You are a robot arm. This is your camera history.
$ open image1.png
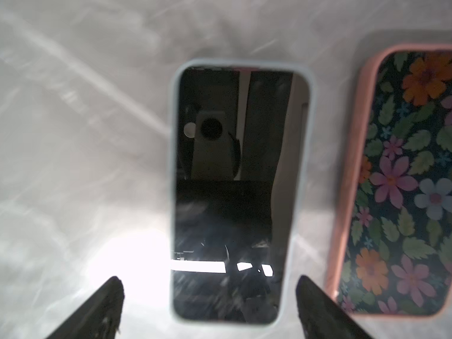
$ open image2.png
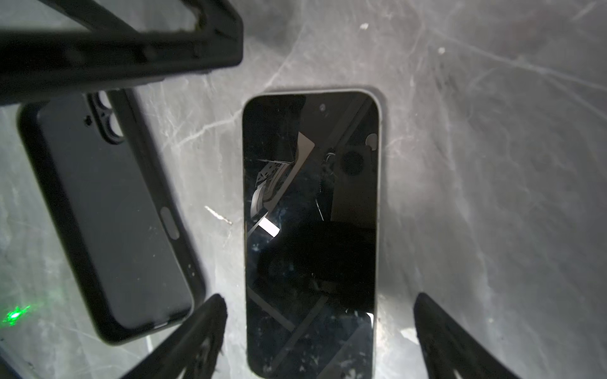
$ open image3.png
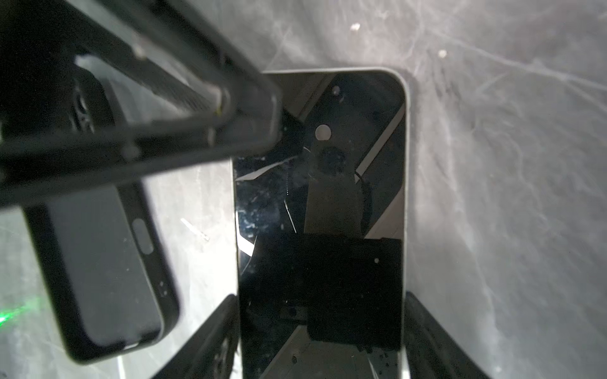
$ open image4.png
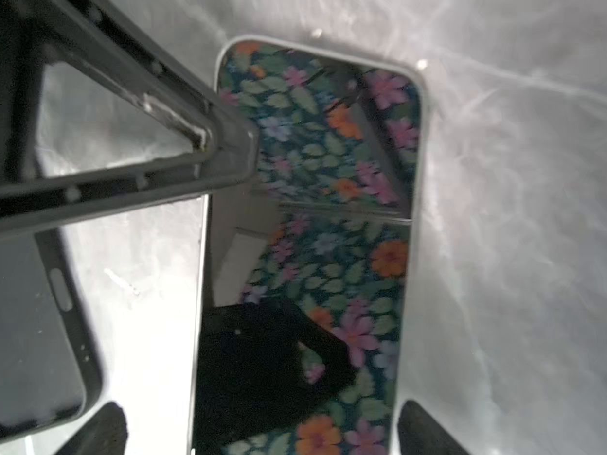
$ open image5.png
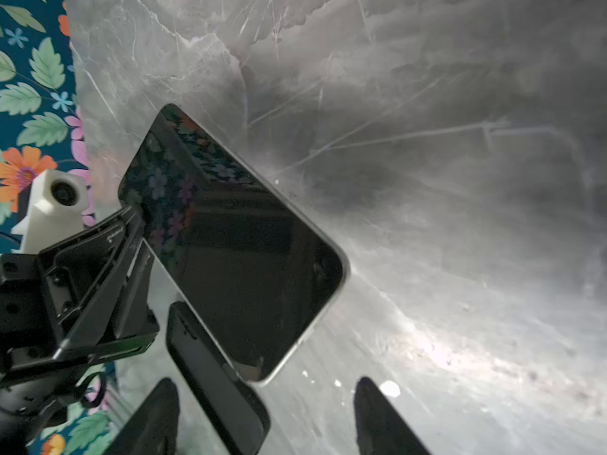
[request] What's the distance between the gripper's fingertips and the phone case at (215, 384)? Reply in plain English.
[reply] 241 mm, roughly.
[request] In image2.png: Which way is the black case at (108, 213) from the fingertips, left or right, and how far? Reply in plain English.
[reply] Probably 131 mm to the left.
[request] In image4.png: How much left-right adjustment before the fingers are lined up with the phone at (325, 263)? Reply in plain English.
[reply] I'd say 27 mm to the right.
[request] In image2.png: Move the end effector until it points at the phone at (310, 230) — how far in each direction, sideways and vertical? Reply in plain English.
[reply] That's 2 mm to the left and 13 mm up.
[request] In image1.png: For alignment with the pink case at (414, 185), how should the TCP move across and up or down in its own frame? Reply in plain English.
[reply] Shift it 122 mm to the right and 29 mm up.
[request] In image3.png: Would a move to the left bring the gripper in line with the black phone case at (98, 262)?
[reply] Yes.
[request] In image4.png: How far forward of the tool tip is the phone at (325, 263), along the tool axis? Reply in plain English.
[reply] Roughly 43 mm ahead of the tips.
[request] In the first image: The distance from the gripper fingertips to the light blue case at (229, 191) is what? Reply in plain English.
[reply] About 52 mm straight-line.
